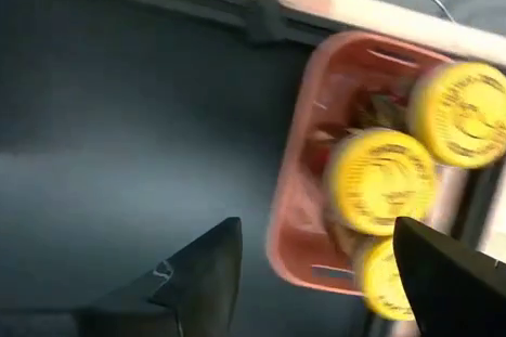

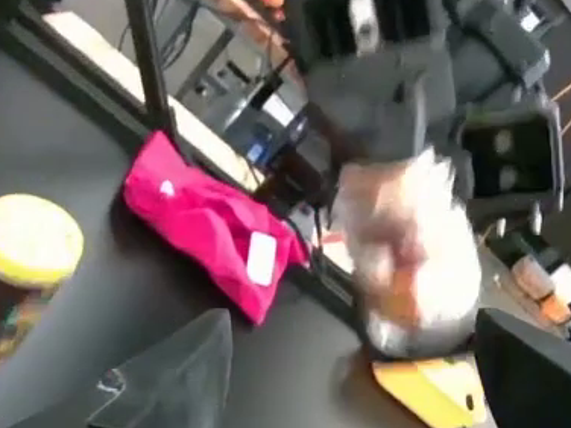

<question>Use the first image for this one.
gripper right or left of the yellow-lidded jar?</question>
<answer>left</answer>
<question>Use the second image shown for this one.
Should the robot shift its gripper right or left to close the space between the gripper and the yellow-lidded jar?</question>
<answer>left</answer>
